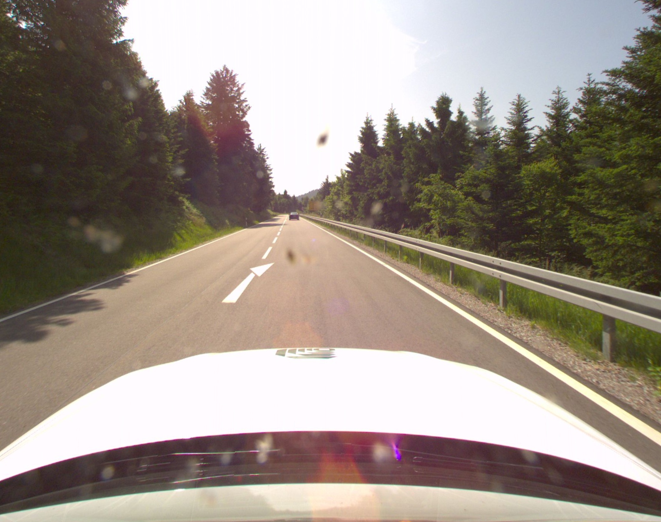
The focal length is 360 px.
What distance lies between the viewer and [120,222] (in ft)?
53.0

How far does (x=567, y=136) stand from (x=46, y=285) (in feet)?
89.0

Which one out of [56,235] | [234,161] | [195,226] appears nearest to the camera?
[56,235]

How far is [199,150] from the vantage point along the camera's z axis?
39.8m

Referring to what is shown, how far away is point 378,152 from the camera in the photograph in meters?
44.2

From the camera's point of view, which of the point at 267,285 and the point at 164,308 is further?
the point at 267,285

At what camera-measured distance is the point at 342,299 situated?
6431 millimetres

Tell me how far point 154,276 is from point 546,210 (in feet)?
63.8

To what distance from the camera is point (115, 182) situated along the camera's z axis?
48.6 feet

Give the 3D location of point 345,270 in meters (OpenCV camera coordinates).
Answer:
(0.35, 0.20, 9.68)

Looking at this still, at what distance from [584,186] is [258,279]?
887cm

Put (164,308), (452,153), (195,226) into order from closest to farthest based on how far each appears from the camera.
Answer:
(164,308) < (195,226) < (452,153)

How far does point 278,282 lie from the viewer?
7988 mm

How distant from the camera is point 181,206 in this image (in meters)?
31.3

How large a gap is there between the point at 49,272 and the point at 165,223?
13848mm

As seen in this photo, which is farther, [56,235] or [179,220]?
[179,220]

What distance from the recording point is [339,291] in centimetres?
710

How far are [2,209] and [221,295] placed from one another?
8.97 metres

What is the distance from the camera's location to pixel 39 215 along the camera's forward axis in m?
12.0

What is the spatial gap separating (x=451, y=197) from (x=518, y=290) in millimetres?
20874

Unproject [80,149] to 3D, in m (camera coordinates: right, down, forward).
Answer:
(-9.95, -4.32, 13.26)

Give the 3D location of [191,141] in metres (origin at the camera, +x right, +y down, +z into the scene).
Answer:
(-16.25, -13.58, 39.70)
